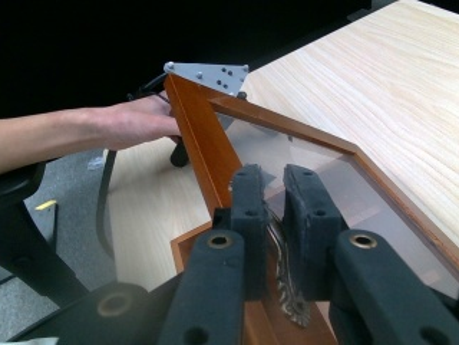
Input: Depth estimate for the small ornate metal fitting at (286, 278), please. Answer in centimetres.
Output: 9.9
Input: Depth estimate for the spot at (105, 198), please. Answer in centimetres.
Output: 46.1
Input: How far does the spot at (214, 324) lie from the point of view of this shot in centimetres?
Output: 5.0
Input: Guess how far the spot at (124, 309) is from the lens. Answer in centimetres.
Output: 5.7
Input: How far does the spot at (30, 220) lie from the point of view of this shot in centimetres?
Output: 45.5
